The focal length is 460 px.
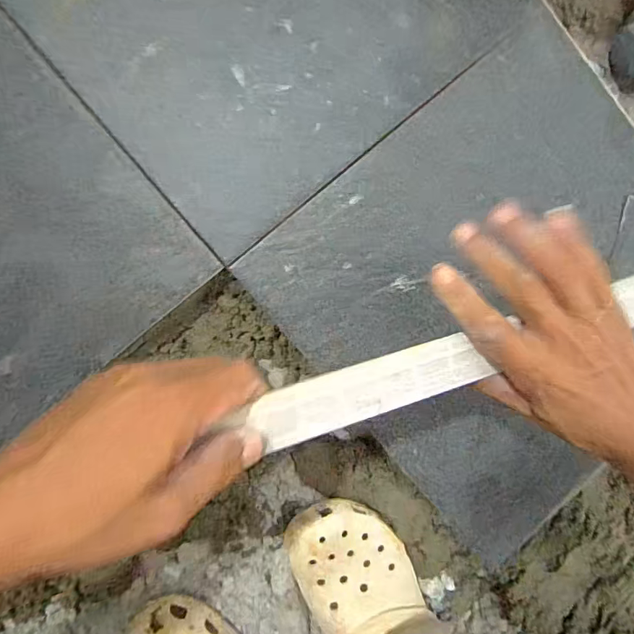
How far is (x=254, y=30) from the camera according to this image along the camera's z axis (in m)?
0.403

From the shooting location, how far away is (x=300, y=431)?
27.6cm

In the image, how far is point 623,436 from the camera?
26.2 cm

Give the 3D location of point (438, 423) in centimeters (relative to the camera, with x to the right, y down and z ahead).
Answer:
(11.9, 10.3, 44.3)

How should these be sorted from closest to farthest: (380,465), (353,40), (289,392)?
(289,392), (353,40), (380,465)

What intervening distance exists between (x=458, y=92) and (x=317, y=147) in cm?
14.8

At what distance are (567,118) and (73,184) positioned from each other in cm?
46.3

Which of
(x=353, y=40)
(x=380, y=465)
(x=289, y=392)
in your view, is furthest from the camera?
(x=380, y=465)

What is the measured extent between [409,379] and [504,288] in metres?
0.080

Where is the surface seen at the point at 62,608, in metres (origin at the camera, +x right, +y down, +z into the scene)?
(-0.253, 0.291, 0.510)

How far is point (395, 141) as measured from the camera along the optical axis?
41.7 centimetres

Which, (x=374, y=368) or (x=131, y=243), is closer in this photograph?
(x=374, y=368)

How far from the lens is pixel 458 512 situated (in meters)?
0.453

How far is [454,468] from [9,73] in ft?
1.760

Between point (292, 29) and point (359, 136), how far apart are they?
0.376 ft

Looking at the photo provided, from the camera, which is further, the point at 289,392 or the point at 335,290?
the point at 335,290

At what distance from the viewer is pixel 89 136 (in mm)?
408

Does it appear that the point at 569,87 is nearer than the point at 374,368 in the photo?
No

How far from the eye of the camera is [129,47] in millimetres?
401

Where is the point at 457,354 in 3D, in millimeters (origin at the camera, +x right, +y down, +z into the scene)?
(88, 23, 279)

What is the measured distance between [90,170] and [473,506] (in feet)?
1.566

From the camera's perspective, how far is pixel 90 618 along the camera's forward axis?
1.679 feet

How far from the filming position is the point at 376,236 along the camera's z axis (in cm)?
42.3
